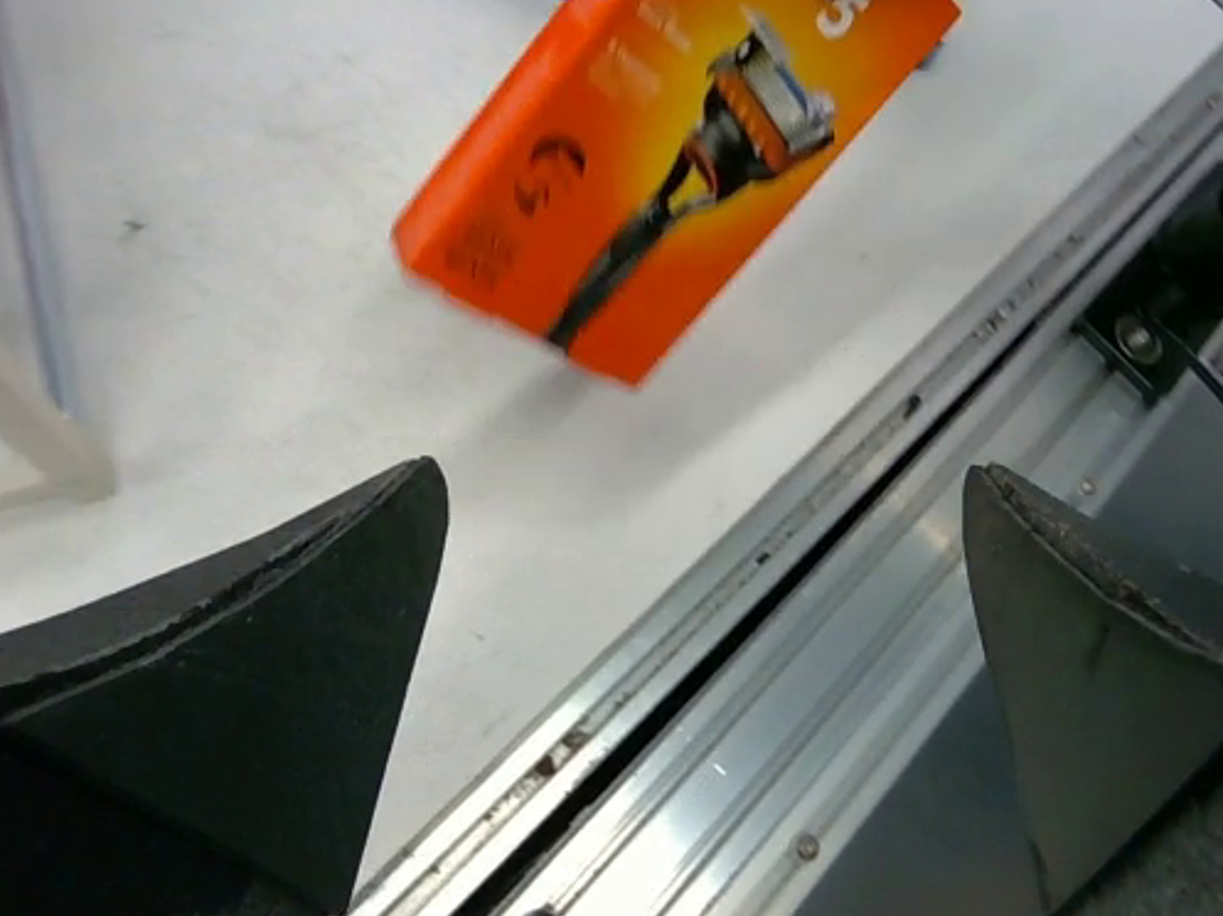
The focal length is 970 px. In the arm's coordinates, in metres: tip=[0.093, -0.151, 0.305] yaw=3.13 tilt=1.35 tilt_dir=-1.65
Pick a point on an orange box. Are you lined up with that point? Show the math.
Orange box: at (700, 80)
Going straight down, the gripper lands at: (532, 705)
Gap right in the image ≈ 0.014 m
Gap up in the image ≈ 0.156 m
Image right, in the arm's axes = (cos(yaw), sin(yaw)) = (cos(3.13), sin(3.13)) = (-1.000, 0.012)
Image up, in the arm's axes = (-sin(yaw), cos(yaw)) = (-0.012, -1.000)
Move = gap right × image right + gap up × image up = 0.014 × (-1.000, 0.012) + 0.156 × (-0.012, -1.000) = (-0.016, -0.156) m
Target = tip + move = (0.093, -0.151) + (-0.016, -0.156) = (0.077, -0.307) m
Distance to move = √((-0.016)² + (-0.156)²) = 0.157 m
Lined up (within 0.02 m)? 0.157 ≥ 0.02, so no
